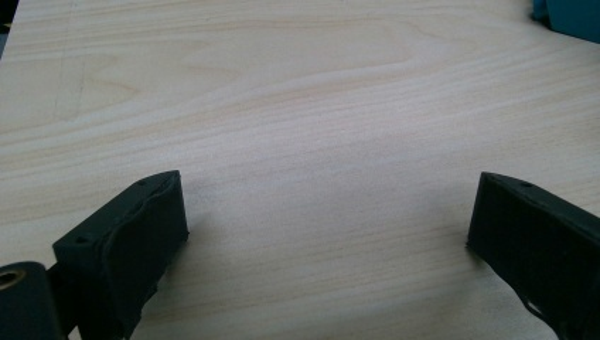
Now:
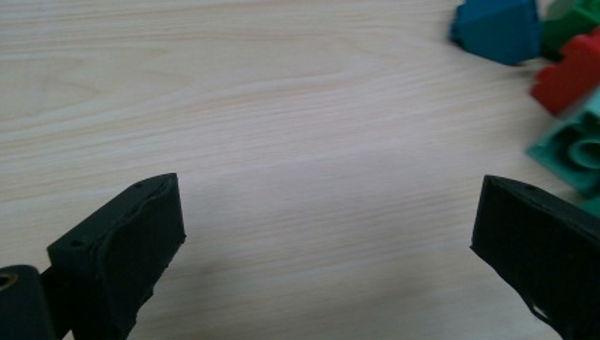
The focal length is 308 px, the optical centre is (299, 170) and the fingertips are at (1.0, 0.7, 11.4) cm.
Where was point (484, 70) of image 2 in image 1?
[579, 51]
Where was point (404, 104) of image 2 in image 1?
[486, 94]
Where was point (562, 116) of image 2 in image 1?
out of view
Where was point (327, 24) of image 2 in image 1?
[385, 7]
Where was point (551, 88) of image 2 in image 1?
out of view
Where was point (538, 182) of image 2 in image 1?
out of view
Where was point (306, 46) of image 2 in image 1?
[364, 32]
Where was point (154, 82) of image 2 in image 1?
[197, 78]
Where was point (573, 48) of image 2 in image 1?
out of view
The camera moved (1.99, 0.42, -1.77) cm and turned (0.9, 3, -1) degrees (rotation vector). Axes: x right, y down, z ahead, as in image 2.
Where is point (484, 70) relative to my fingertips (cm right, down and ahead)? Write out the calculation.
Same point in image 1: (579, 51)
Lens distortion: small
Without the rotation = (579, 51) rotated by (-0.9, -3, 1) degrees = (551, 66)
Parallax in x = 551 - 484 = 67 px
Pixels from centre = 551 - 299 = 252 px
Depth = (focal length * move right - pixels from centre * move ahead) / parallax = (308 * 1.99 - 252 * (-1.77)) / 67 = (612.92 - (-446.04)) / 67 = 1058.96 / 67 = 15.8 cm
Right of the camera = (x - centre x) * depth / focal length = (484 - 299) * 15.8 / 308 = 9.5 cm
Down from the camera = (y - centre y) * depth / focal length = (70 - 170) * 15.8 / 308 = -5.1 cm
Offset = (right, down, depth) - fingertips = (9.5, -5.1, 15.8) - (1.0, 0.7, 11.4) = (8.5, -5.8, 4.4) cm
Between the fingers? no
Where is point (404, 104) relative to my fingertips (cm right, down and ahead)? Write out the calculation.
Same point in image 1: (486, 94)
Lens distortion: small
Without the rotation = (486, 94) rotated by (-0.9, -3, 1) degrees = (465, 104)
Parallax in x = 465 - 404 = 61 px
Pixels from centre = 465 - 299 = 166 px
Depth = (focal length * move right - pixels from centre * move ahead) / parallax = (308 * 1.99 - 166 * (-1.77)) / 61 = (612.92 - (-293.82)) / 61 = 906.74 / 61 = 14.9 cm
Right of the camera = (x - centre x) * depth / focal length = (404 - 299) * 14.9 / 308 = 5.1 cm
Down from the camera = (y - centre y) * depth / focal length = (104 - 170) * 14.9 / 308 = -3.2 cm
Offset = (right, down, depth) - fingertips = (5.1, -3.2, 14.9) - (1.0, 0.7, 11.4) = (4.1, -3.9, 3.5) cm
Between the fingers? no
